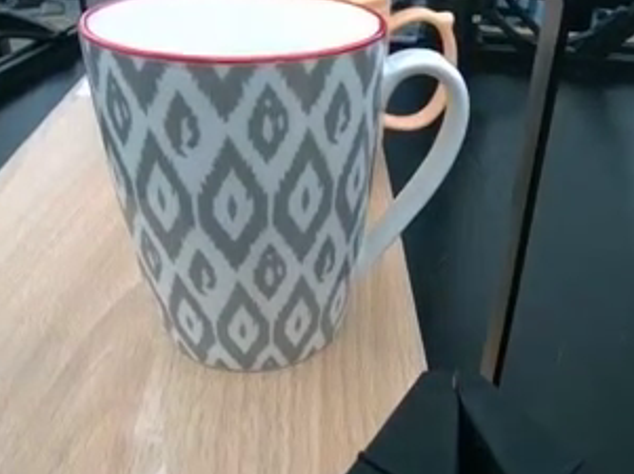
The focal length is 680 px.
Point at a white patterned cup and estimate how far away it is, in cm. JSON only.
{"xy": [260, 178], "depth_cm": 18.1}
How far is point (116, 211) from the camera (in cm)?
31.9
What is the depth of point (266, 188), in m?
0.183
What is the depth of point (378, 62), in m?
0.190
